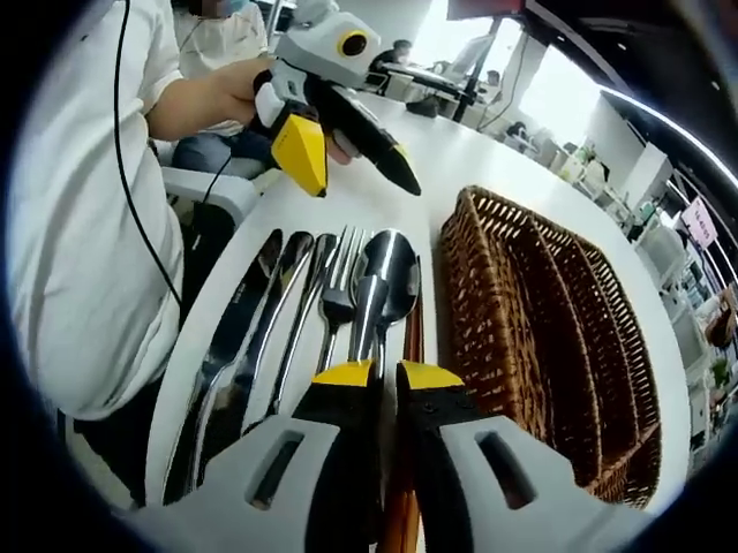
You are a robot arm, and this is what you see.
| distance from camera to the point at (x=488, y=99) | 197.5 centimeters |
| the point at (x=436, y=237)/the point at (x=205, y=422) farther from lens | the point at (x=436, y=237) |
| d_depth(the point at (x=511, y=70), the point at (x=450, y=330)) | 275.0 centimeters |
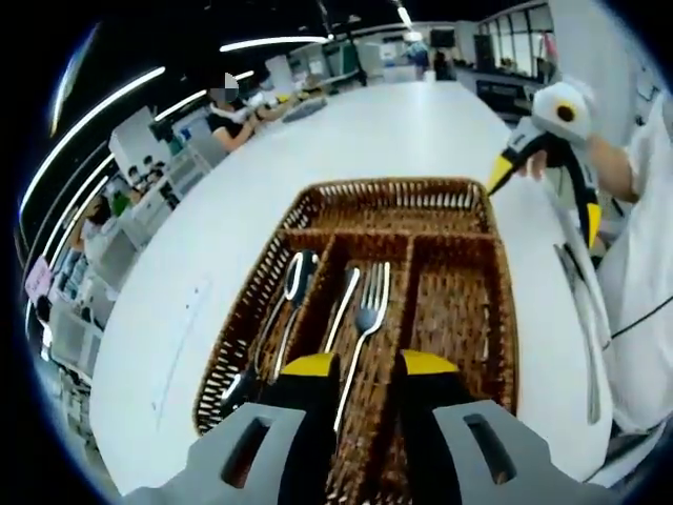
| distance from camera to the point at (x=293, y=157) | 54.2 centimeters |
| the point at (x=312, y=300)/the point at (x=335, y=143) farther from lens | the point at (x=335, y=143) |
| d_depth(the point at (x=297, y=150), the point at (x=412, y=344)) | 38.9 centimeters |
